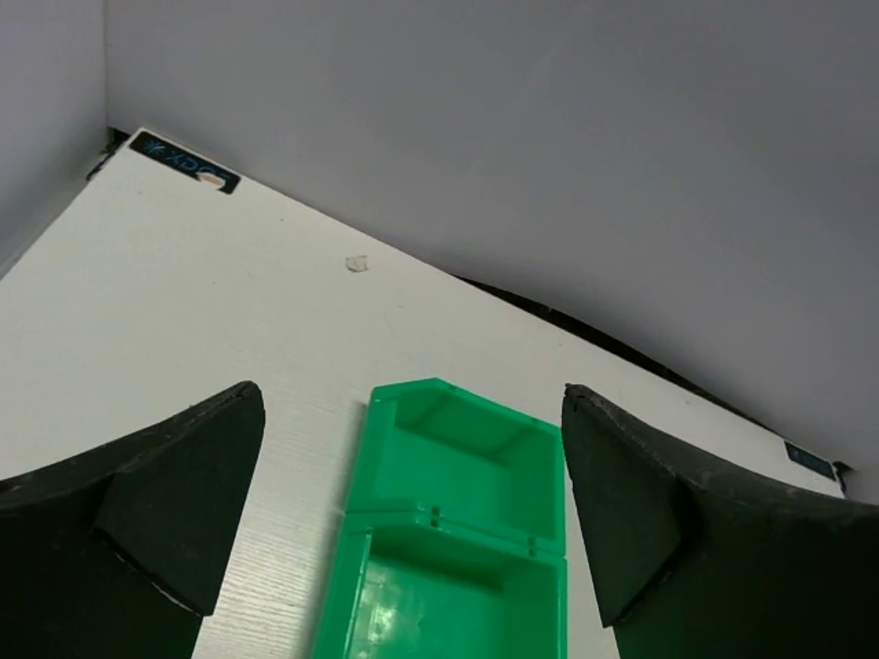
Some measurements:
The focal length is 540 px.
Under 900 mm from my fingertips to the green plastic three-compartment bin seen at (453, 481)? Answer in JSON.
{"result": true}

